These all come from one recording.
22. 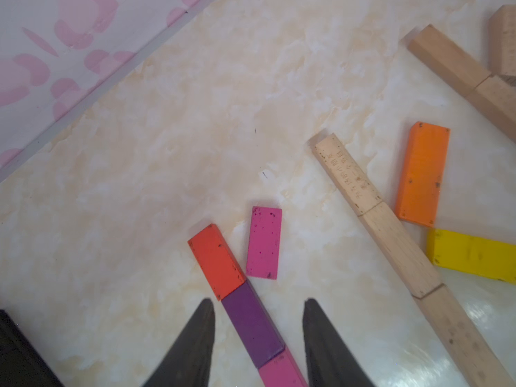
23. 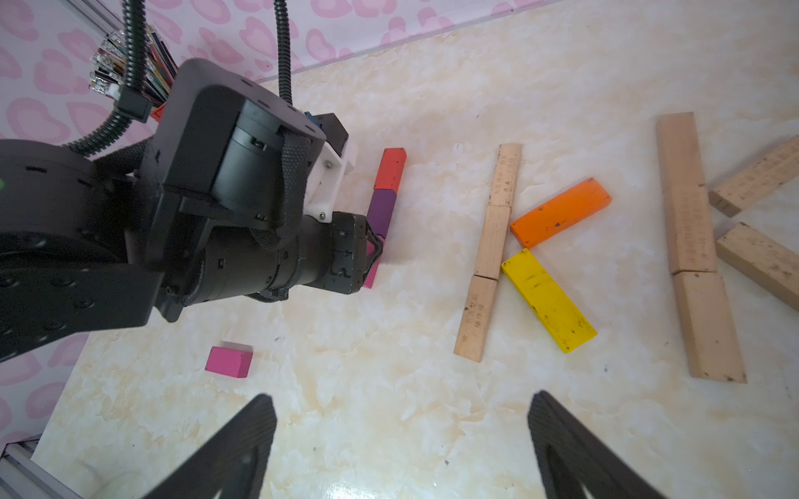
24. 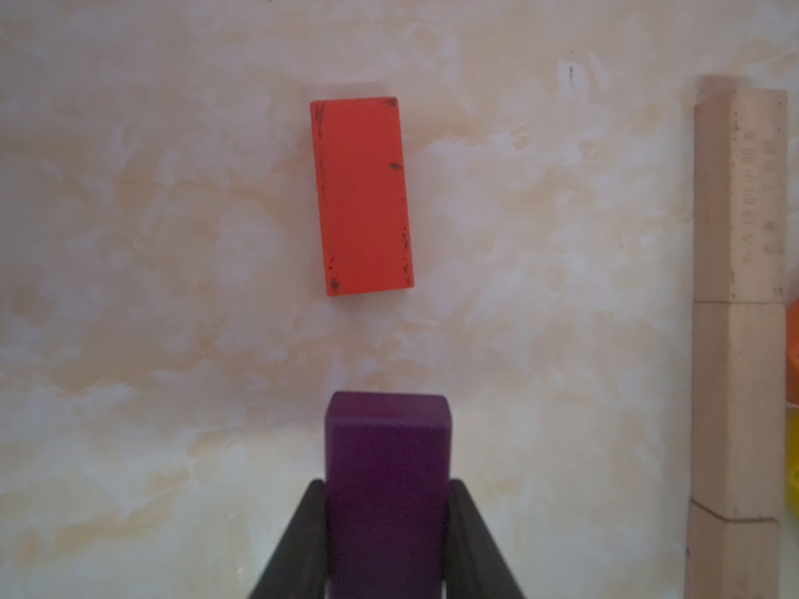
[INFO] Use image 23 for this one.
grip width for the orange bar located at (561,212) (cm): 3.1
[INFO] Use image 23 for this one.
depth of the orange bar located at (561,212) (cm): 27.8
